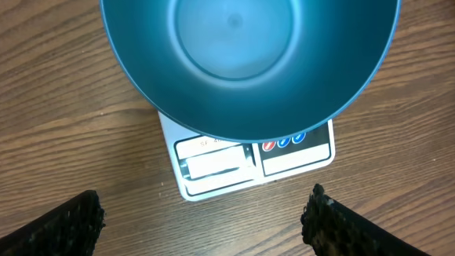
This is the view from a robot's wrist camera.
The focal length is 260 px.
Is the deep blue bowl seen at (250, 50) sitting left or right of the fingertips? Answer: Relative to the gripper, the deep blue bowl seen at (250, 50) is on the right.
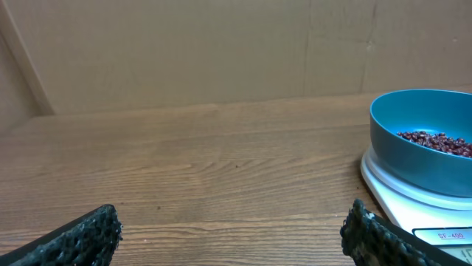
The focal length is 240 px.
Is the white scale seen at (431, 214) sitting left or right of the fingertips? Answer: Relative to the gripper, the white scale seen at (431, 214) is on the right.
